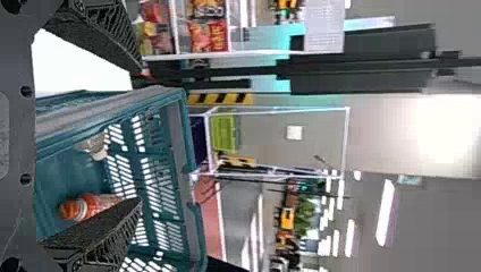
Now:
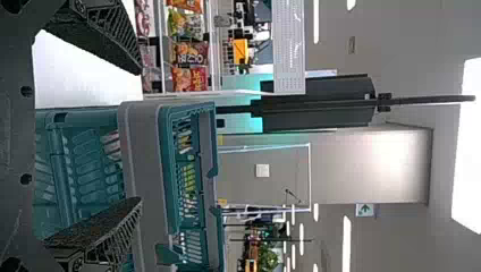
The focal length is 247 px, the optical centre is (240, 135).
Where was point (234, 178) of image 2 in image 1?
[264, 139]
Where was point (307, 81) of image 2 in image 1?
[347, 35]
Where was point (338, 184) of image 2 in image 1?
[379, 152]
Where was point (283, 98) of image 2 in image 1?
[316, 57]
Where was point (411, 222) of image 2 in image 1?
[464, 199]
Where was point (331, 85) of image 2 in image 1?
[378, 41]
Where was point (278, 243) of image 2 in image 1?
[316, 196]
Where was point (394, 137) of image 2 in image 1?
[459, 102]
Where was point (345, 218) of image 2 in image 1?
[387, 182]
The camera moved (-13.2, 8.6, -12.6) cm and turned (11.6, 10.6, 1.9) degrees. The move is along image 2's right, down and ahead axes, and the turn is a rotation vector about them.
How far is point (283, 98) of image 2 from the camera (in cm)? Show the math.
In image 1: (316, 57)
Lens distortion: small
With the camera's turn undone = (316, 57) rotated by (-11.6, -10.6, -1.9) degrees = (264, 110)
Disparity in x = 264 − 283 = -19 px
Pixels from centre = 264 − 240 = 24 px
Depth = (focal length × move right − pixels from centre × move ahead) / disparity = (247 × (-13.2) − 24 × (-12.6)) / (-19) = (-3260.4 − (-302.4)) / (-19) = -2958 / (-19) = 155.7 cm
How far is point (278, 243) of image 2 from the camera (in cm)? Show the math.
In image 1: (316, 196)
Lens distortion: small
With the camera's turn undone = (316, 196) rotated by (-11.6, -10.6, -1.9) degrees = (274, 247)
Disparity in x = 274 − 278 = -4 px, too small to triangulate
Estimated depth ≈ 711.2 cm
